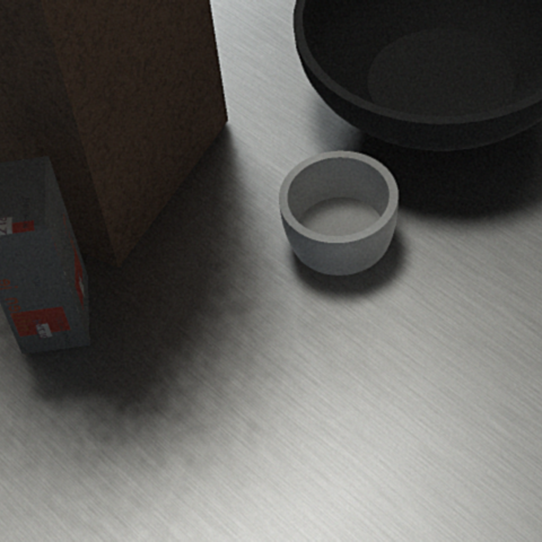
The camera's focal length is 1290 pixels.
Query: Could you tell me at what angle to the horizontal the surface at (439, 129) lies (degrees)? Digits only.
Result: 89
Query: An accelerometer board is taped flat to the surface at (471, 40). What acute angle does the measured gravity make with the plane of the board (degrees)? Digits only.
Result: 89
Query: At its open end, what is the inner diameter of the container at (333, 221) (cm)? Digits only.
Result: 2.8
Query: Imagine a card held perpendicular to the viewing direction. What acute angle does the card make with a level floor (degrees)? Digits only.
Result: 37
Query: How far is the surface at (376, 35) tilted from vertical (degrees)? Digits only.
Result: 58
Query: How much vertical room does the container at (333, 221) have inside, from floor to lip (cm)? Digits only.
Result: 1.6
